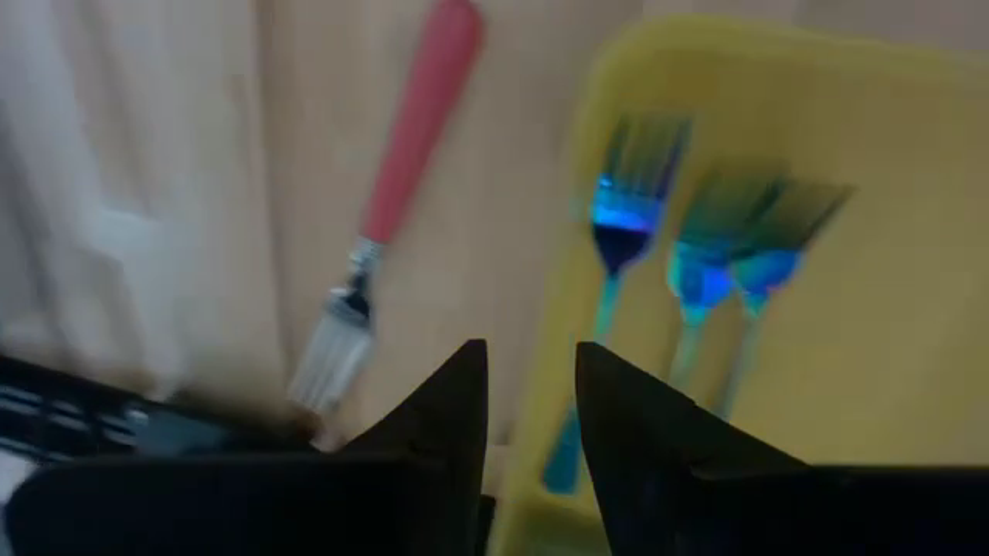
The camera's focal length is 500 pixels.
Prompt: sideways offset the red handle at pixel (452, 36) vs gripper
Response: 3 centimetres left, approximately.

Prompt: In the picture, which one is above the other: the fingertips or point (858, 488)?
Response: In the picture, the fingertips are above point (858, 488).

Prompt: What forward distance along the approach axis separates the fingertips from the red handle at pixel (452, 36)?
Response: It's 10 centimetres.

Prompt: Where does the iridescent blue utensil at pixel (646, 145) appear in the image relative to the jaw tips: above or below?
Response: The iridescent blue utensil at pixel (646, 145) appears above the jaw tips in the image.

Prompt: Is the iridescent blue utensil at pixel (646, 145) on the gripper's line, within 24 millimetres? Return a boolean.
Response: false

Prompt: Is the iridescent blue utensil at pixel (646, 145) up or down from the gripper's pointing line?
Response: Move the gripper up.

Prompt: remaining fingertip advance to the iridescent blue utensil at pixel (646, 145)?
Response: It's 9 centimetres.

